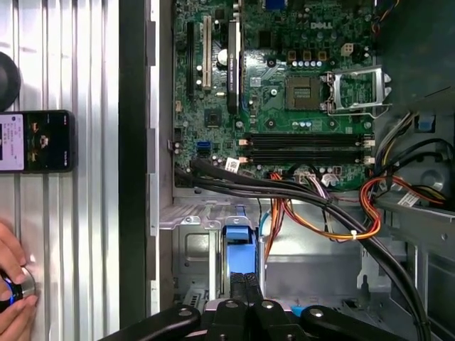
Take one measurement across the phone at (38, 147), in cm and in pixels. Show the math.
Physical size ≈ 8.0 cm
Endpoints: (38, 110), (38, 172)
Size in the image = 172 - 110 = 62 px
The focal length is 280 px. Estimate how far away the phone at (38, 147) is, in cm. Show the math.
Depth = focal length × physical size / size in the image = 280 × 8.0 / 62 = 36.1 cm
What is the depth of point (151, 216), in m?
0.199
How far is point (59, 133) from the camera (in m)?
0.356
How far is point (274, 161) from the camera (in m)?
0.341
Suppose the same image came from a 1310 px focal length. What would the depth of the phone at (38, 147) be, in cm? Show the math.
Depth = focal length × physical size / size in the image = 1310 × 8.0 / 62 = 169.0 cm
